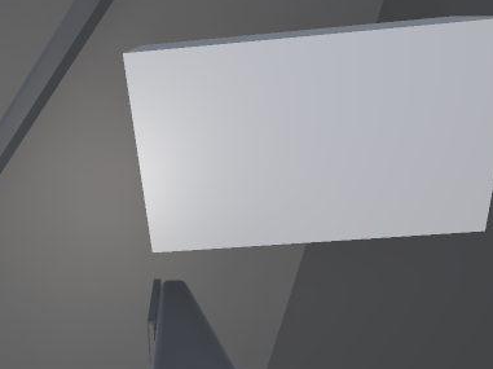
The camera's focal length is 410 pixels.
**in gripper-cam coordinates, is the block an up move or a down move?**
up

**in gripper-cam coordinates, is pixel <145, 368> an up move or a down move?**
down

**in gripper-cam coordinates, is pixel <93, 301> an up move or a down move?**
down

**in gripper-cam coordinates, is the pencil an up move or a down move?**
up

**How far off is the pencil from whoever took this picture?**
approximately 11.1 cm

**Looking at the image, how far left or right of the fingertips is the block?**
7.2 cm right

